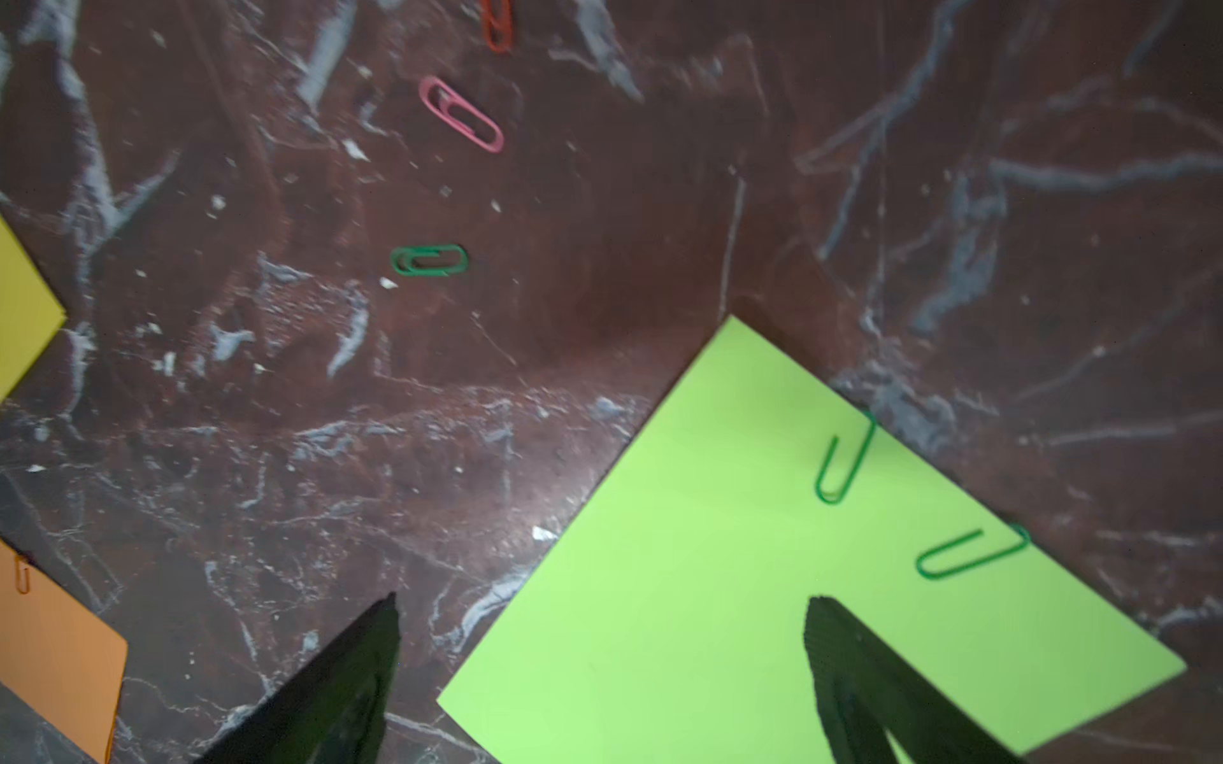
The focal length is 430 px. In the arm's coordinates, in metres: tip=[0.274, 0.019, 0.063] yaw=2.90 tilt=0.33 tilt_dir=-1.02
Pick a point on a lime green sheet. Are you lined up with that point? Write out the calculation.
Lime green sheet: at (728, 594)
Spot straight below the gripper: (641, 499)
Gap right in the image ≈ 0.031 m
Gap up in the image ≈ -0.029 m
Image right, in the arm's axes = (cos(yaw), sin(yaw)) = (cos(2.90), sin(2.90)) = (-0.971, 0.239)
Image up, in the arm's axes = (-sin(yaw), cos(yaw)) = (-0.239, -0.971)
Move = gap right × image right + gap up × image up = 0.031 × (-0.971, 0.239) + (-0.029) × (-0.239, -0.971) = (-0.023, 0.036) m
Target = tip + move = (0.274, 0.019) + (-0.023, 0.036) = (0.251, 0.055) m
Length of the move = √((-0.023)² + 0.036²) = 0.043 m
Lined up (within 0.02 m)? 0.043 ≥ 0.02, so no
